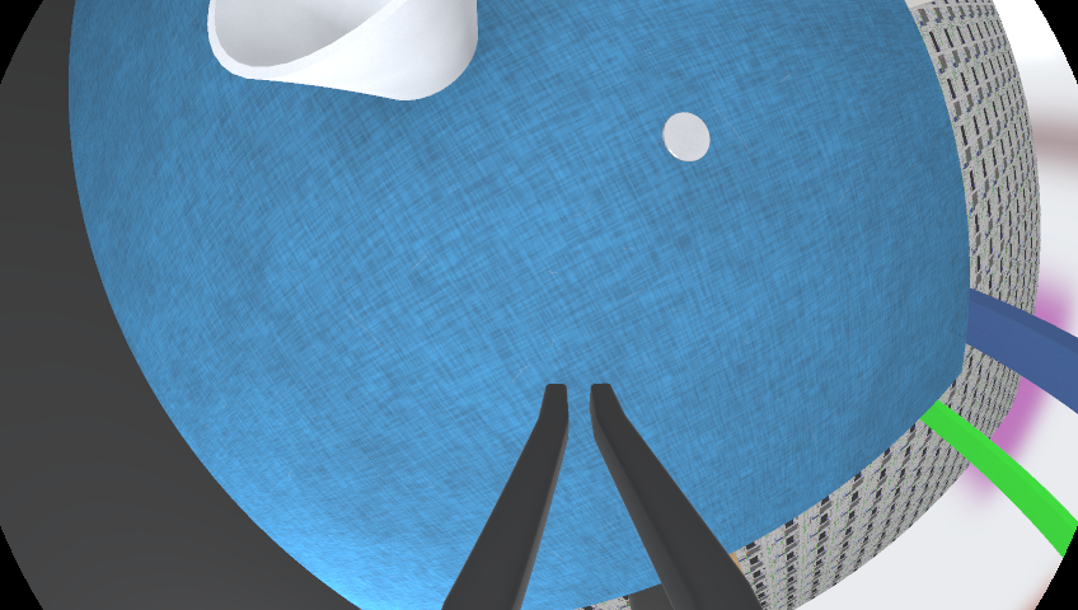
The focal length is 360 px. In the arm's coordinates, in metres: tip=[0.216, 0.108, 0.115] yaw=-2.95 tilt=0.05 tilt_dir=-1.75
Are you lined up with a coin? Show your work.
Coin: pixel (685, 136)
Going straight down, the gripper lands at: (569, 344)
Gap right in the image ≈ 0.047 m
Gap up in the image ≈ 0.090 m
Image right, in the arm's axes = (cos(yaw), sin(yaw)) = (cos(-2.95), sin(-2.95)) = (-0.982, -0.190)
Image up, in the arm's axes = (-sin(yaw), cos(yaw)) = (0.190, -0.982)
Move = gap right · image right + gap up · image up = 0.047 · (-0.982, -0.190) + 0.090 · (0.190, -0.982) = (-0.029, -0.097) m
Goal = tip + move = (0.216, 0.108) + (-0.029, -0.097) = (0.187, 0.011) m
Length of the move = √((-0.029)² + (-0.097)²) = 0.101 m
Lined up (within 0.02 m)? 0.101 ≥ 0.02, so no
